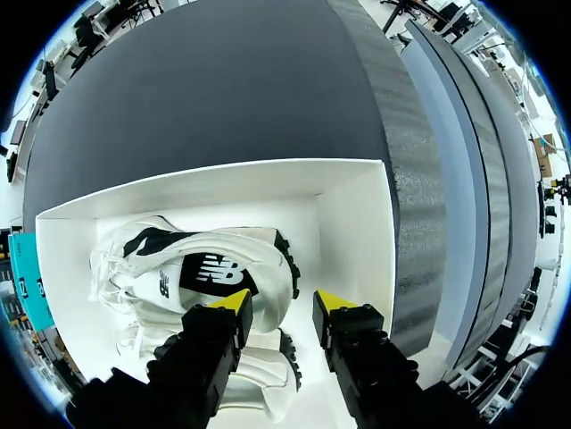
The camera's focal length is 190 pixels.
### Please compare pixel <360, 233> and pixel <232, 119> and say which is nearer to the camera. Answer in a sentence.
In this photo, of pixel <360, 233> and pixel <232, 119>, the one closer to the camera is pixel <360, 233>.

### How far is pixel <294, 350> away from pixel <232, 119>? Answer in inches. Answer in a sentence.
The distance of pixel <294, 350> from pixel <232, 119> is about 12.8 inches.

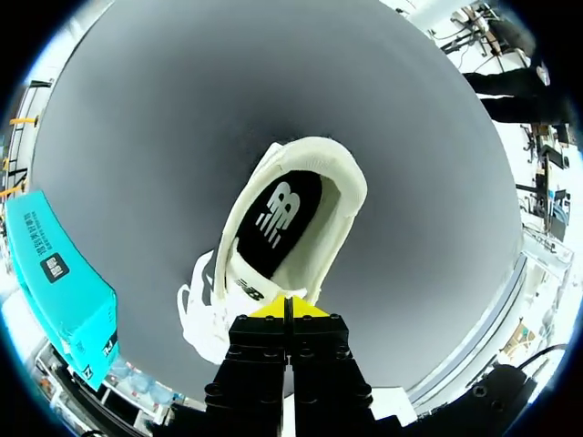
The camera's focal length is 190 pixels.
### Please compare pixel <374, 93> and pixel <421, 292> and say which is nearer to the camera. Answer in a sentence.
In this photo, of pixel <374, 93> and pixel <421, 292>, the one closer to the camera is pixel <374, 93>.

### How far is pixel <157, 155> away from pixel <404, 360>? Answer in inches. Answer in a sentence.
The distance of pixel <157, 155> from pixel <404, 360> is about 23.6 inches.

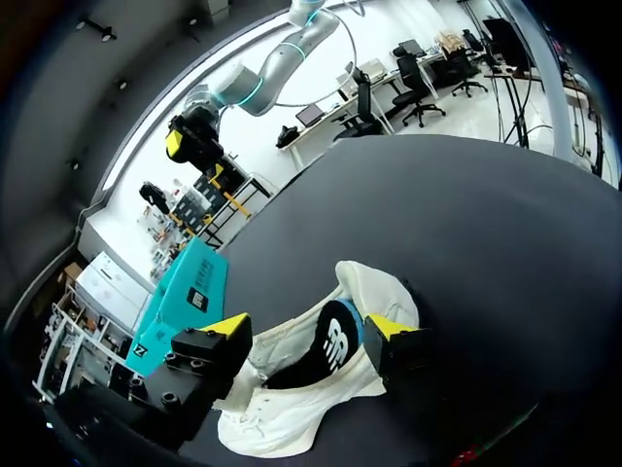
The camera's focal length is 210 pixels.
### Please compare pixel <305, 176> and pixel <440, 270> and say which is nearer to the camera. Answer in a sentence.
In this photo, of pixel <305, 176> and pixel <440, 270>, the one closer to the camera is pixel <440, 270>.

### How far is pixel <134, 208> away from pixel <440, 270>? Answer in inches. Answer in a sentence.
The distance of pixel <134, 208> from pixel <440, 270> is about 157.6 inches.

